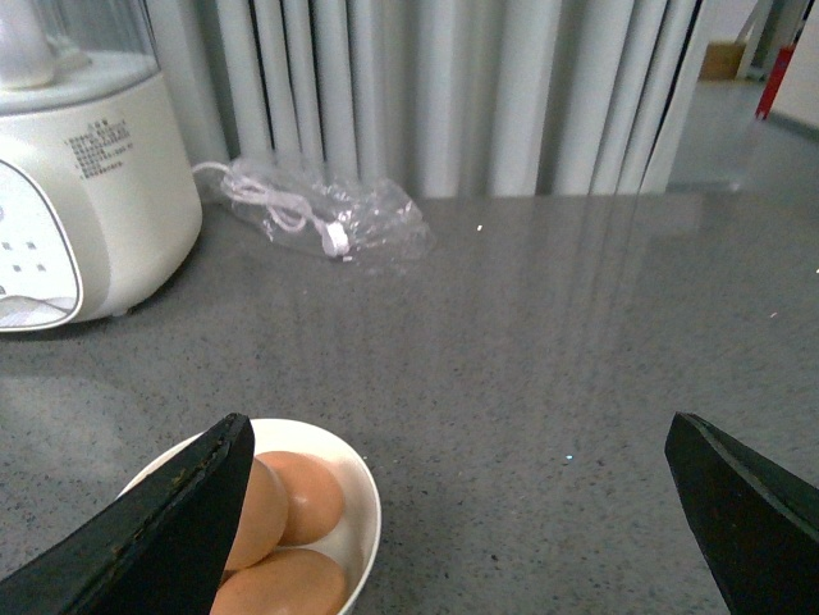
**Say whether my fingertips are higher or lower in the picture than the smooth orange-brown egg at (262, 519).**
In the picture, the fingertips appear higher than the smooth orange-brown egg at (262, 519).

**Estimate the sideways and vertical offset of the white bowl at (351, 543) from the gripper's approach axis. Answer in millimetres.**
The gripper should go 36mm left and 139mm down.

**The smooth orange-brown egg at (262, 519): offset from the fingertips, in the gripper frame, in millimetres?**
It's 65mm left, 97mm down and 54mm forward.

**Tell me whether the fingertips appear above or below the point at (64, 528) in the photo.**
In the photo, the fingertips are above the point at (64, 528).

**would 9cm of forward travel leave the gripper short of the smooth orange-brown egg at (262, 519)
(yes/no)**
No

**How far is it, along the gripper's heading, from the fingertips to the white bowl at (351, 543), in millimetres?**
That'd be 74mm.

